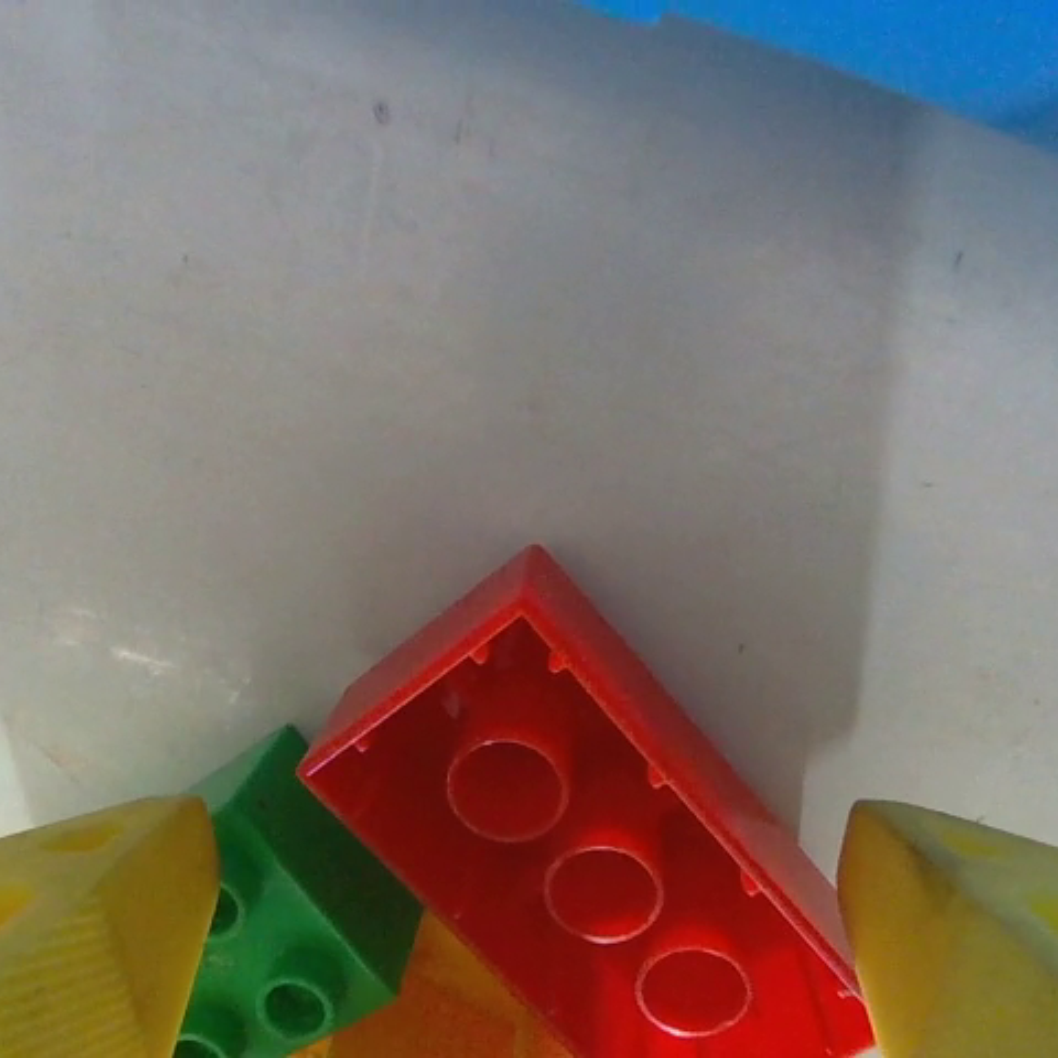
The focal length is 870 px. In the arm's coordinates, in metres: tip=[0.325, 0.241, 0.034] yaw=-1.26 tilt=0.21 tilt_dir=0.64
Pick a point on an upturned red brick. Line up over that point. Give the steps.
Upturned red brick: pixel (587, 825)
Going straight down, the gripper lands at: (528, 838)
Gap right in the image ≈ 0.006 m
Gap up in the image ≈ 0.003 m
Image right, in the arm's axes = (cos(yaw), sin(yaw)) = (cos(-1.26), sin(-1.26)) = (0.306, -0.952)
Image up, in the arm's axes = (-sin(yaw), cos(yaw)) = (0.952, 0.306)
Move = gap right × image right + gap up × image up = 0.006 × (0.306, -0.952) + 0.003 × (0.952, 0.306) = (0.005, -0.005) m
New position = tip + move = (0.325, 0.241) + (0.005, -0.005) = (0.330, 0.236) m
Length of the move = √(0.005² + (-0.005)²) = 0.007 m
Lined up before moving (within 0.02 m)? 0.007 < 0.02, so yes
